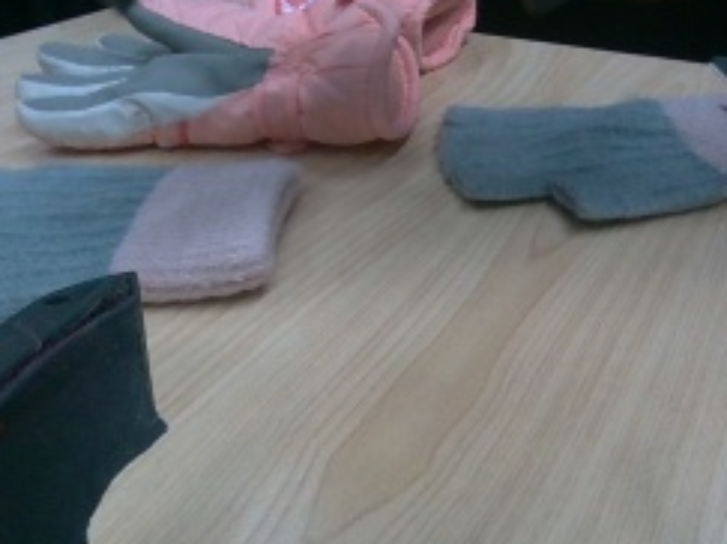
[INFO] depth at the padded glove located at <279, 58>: 0.309 m
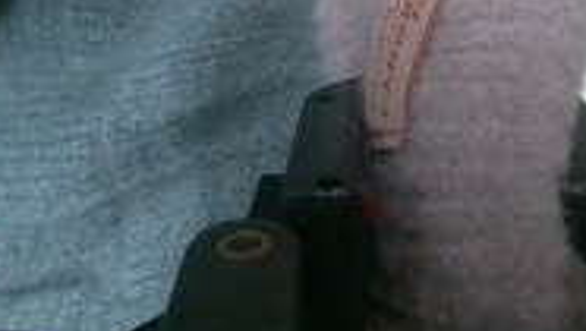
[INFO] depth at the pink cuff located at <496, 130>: 0.083 m
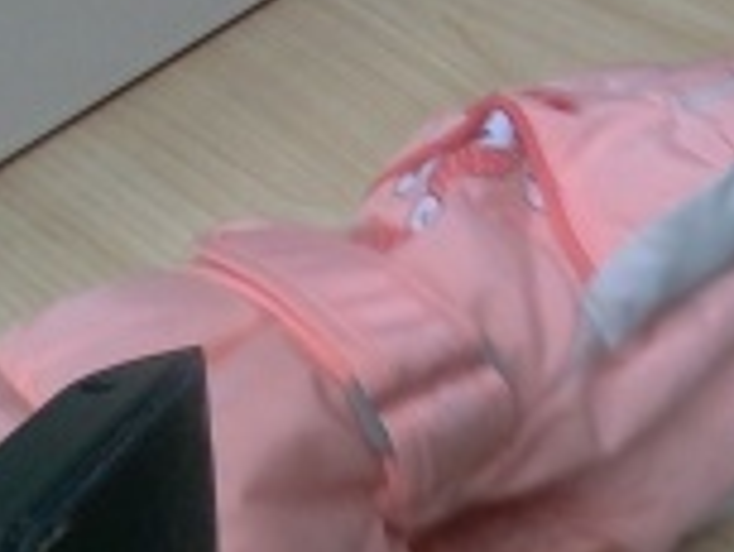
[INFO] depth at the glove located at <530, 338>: 0.172 m
